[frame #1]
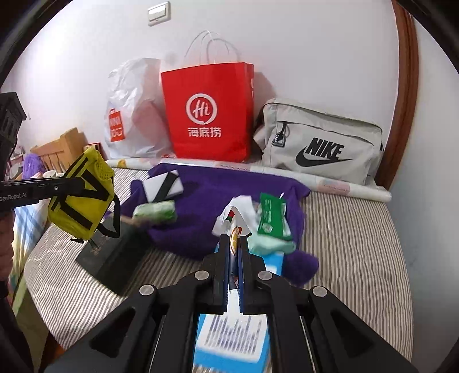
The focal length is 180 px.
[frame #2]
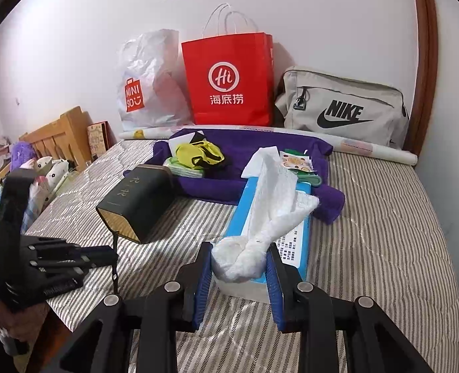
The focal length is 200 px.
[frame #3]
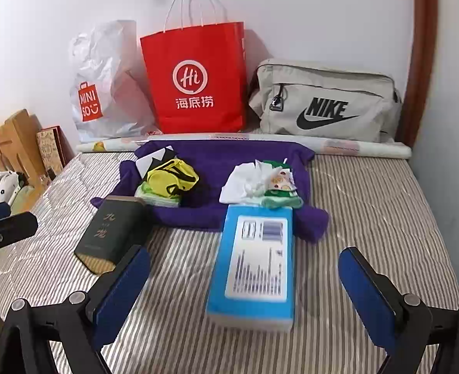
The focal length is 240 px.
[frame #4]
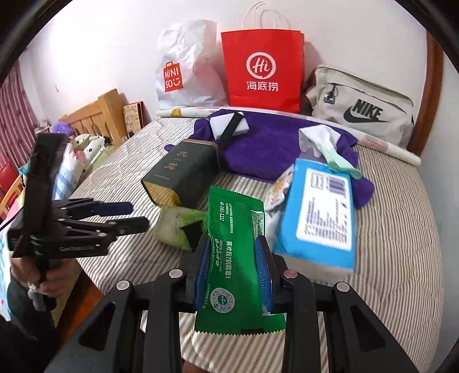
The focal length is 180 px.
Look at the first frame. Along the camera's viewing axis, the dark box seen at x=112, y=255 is 202 millimeters out.
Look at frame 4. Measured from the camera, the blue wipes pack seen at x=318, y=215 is 180 millimeters away.
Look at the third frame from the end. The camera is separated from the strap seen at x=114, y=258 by 208 millimeters.
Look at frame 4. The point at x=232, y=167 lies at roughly 311 millimeters from the camera.
